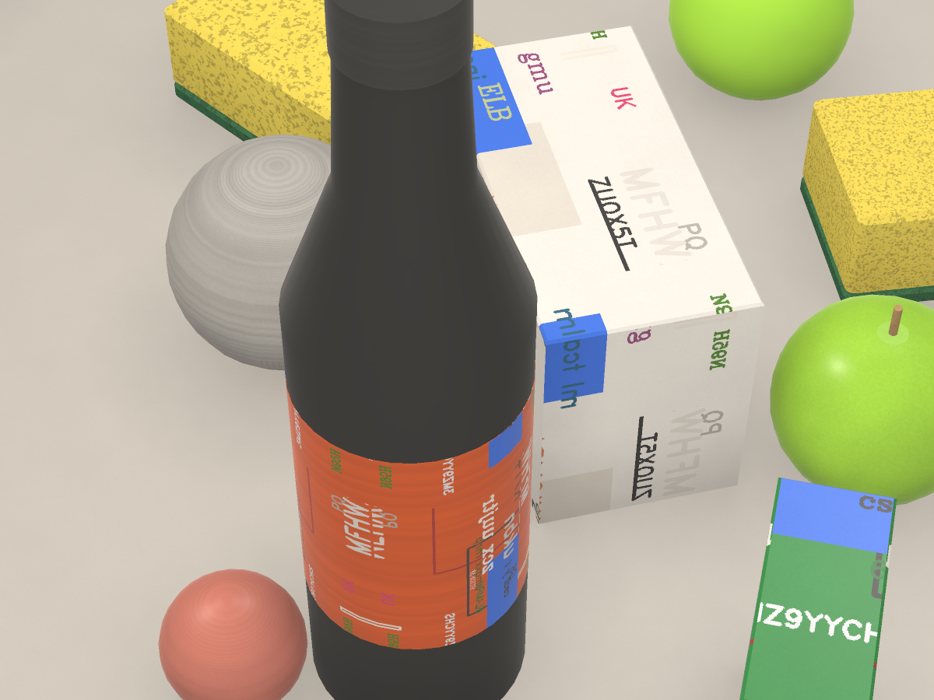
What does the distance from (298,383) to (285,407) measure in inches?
6.51

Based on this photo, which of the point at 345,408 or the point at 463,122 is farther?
the point at 345,408

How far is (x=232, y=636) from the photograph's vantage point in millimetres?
534

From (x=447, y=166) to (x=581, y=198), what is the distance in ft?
0.53

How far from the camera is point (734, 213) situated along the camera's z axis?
696 mm

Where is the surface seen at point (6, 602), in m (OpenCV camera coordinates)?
(-0.132, 0.072, 0.587)

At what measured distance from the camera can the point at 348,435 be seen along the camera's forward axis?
47.1cm

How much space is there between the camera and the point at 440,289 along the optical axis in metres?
0.45

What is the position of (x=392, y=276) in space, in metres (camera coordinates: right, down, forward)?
(-0.016, -0.016, 0.442)

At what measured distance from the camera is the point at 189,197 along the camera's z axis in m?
0.61

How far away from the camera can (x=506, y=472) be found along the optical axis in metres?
0.49

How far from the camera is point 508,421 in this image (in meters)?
0.48

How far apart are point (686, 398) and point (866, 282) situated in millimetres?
107

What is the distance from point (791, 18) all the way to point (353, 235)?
29.8 centimetres

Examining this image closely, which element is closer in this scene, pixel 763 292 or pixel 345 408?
pixel 345 408

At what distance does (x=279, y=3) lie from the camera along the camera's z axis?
70.9 centimetres
